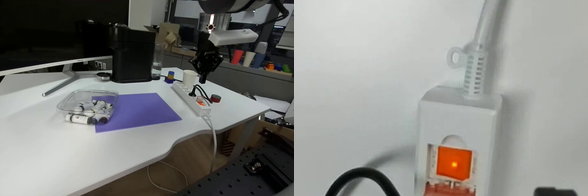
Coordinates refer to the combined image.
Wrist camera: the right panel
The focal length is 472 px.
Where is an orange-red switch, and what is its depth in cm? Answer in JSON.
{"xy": [454, 163], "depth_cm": 29.0}
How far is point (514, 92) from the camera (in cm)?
31.0
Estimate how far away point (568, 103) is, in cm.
30.8
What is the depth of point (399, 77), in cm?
31.6
